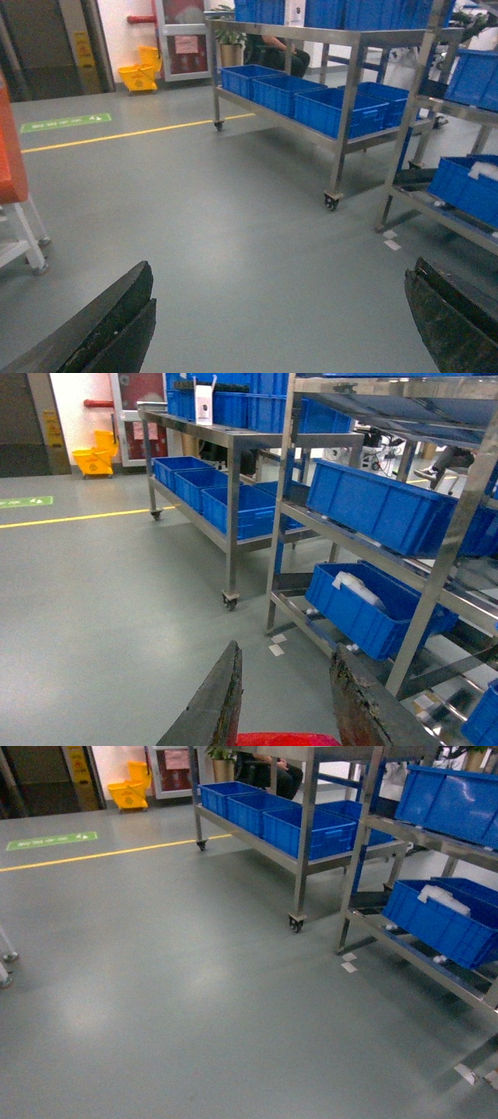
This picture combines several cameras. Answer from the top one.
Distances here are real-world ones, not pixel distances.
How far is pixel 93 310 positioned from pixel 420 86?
1398 millimetres

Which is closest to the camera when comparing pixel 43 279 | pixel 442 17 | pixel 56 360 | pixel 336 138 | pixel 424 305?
pixel 56 360

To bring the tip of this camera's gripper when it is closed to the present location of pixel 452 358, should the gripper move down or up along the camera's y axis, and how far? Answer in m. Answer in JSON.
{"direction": "down", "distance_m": 0.019}

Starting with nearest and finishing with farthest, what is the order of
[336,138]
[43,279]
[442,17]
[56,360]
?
[56,360] < [442,17] < [43,279] < [336,138]

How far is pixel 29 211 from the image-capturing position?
1.39m

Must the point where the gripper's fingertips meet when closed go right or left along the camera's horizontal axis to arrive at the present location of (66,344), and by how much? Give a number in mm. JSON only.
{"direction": "left", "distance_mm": 50}

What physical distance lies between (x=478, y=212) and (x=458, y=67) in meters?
0.56

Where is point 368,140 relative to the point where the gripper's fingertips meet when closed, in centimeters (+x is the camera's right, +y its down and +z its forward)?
(56.3, -32.2, 153.2)

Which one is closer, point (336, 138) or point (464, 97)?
point (464, 97)

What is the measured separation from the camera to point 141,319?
90 millimetres

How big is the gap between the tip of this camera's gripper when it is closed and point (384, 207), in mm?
1526

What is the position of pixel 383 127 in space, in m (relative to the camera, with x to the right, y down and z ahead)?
(0.696, -0.396, 1.750)

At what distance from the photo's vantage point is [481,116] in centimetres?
104.6

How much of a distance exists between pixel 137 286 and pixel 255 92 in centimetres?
221.5

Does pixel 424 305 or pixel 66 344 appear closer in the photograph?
pixel 66 344

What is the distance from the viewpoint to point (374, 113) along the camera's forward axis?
5.296ft

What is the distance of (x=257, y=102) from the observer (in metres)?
2.19

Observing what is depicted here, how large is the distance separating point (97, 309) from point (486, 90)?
135.2cm

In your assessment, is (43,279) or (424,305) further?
(43,279)

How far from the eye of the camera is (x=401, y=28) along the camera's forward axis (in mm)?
1481

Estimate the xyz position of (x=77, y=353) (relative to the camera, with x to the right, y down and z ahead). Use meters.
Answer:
(-0.039, 0.034, 0.067)

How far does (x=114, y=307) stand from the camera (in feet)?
0.25

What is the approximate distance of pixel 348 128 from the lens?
4.960 feet

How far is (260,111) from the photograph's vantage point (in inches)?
83.52

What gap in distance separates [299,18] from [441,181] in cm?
117.8

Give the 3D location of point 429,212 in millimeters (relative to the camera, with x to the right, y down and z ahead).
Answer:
(714, 66, 1308)

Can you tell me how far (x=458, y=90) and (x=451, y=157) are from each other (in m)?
0.35
